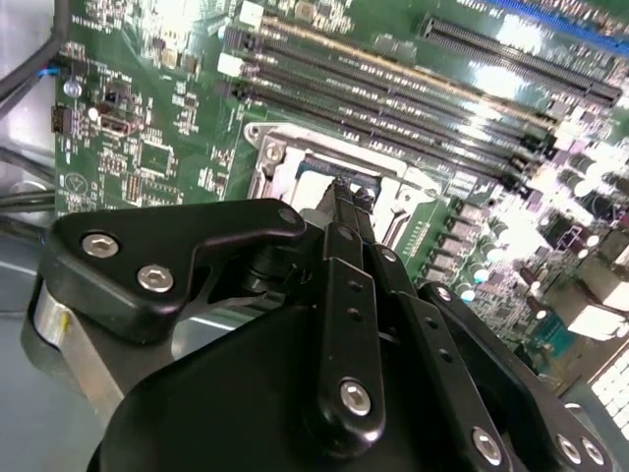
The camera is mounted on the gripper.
Q1. From where this photo was taken, how far away is point <77, 422>? Tell me briefly.
A1. Close to 0.168 m.

Q2. From where this photo was taken, how far away is point <546, 113>? Tell me briefly.
A2. I'd say 0.177 m.

Q3. How far from point <546, 113> is point <415, 114>? Tell me briefly.
A3. Approximately 0.060 m.

Q4. So how far away from us is point <29, 193> in this picture? Tell me briefly.
A4. Looks like 0.224 m.

Q5. Tell me the distance from the viewpoint to point <379, 101>. Tell me briefly.
A5. Looks like 0.177 m.

Q6. Depth to point <626, 106>, please. Tell me briefly.
A6. Estimated at 0.175 m.

Q7. Is point <586, 74> more distant from the camera than 0.3 m?
A7. no

